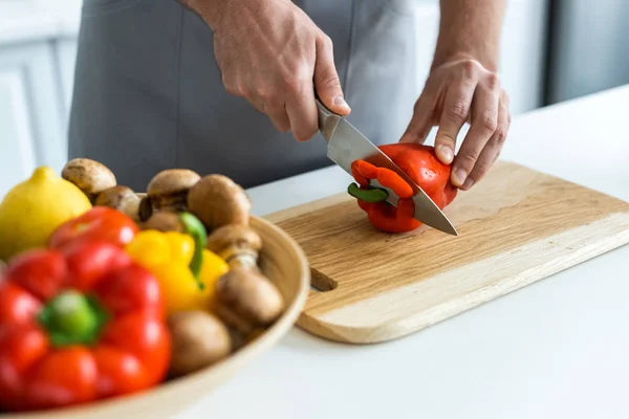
Give your best guess for how wide the kitchen knife is. Measure in cm. -> 4.3cm
In this picture, how far from the camera is the mushroom at pixel x=247, y=300 in cm? -> 89.6cm
How wide does the red bell pepper at pixel x=390, y=179 measure in cm? -> 9.6cm
Would a 8cm slot accommodate the mushroom at pixel x=247, y=300 widthwise? -> yes
What's the range from the camera to the red bell pepper at pixel x=390, y=179 in cm? -> 126.4cm
Which is further off, the kitchen knife or the yellow bell pepper at pixel x=177, y=268? -> the kitchen knife
